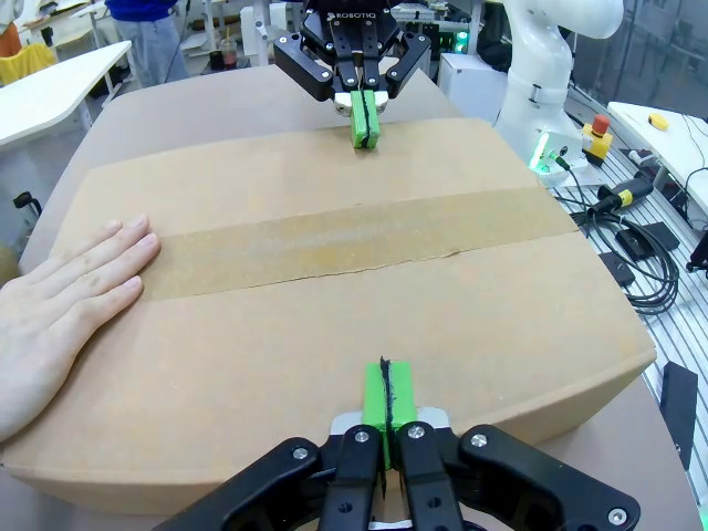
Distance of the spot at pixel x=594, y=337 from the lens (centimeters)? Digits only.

16.8

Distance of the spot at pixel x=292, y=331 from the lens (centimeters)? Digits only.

17.2

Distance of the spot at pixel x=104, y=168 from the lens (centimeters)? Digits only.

28.1

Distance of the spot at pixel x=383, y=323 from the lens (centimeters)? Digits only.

17.6

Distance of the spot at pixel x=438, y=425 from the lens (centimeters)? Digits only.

10.9

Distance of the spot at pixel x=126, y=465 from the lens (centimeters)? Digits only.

13.0

